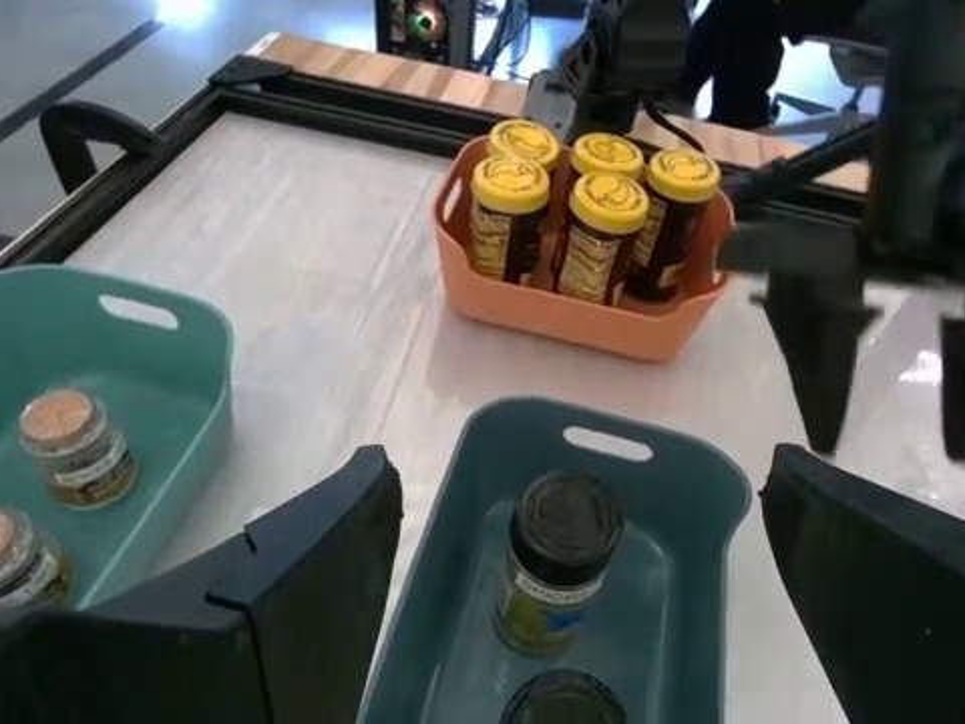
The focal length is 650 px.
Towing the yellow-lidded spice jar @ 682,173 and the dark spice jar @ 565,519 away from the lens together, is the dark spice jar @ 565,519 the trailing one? Yes.
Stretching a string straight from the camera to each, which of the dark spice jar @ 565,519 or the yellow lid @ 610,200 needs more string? The yellow lid.
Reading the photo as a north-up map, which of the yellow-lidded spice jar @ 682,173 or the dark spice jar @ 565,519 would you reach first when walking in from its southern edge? The dark spice jar.
